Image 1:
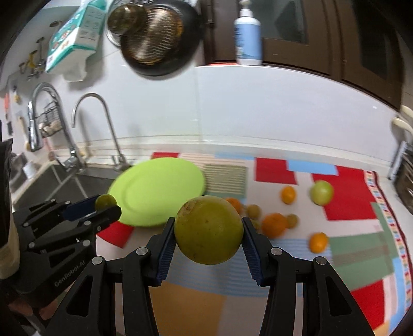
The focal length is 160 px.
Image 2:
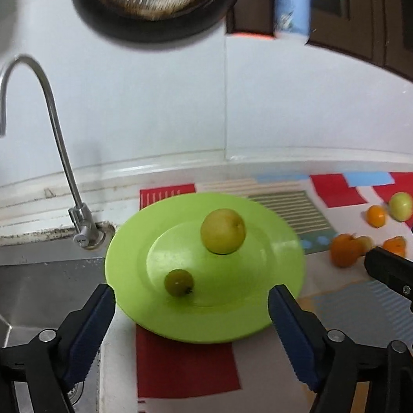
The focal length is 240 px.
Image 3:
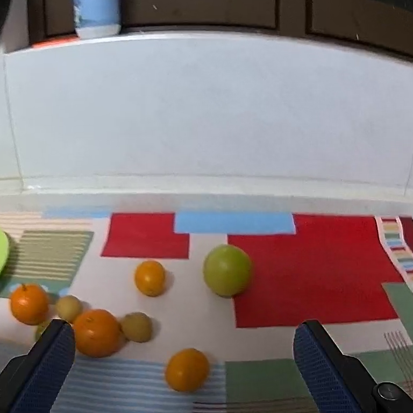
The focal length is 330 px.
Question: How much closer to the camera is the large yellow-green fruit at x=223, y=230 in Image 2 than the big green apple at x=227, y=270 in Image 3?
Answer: 45 millimetres

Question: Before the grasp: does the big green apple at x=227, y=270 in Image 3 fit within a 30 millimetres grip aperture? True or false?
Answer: false

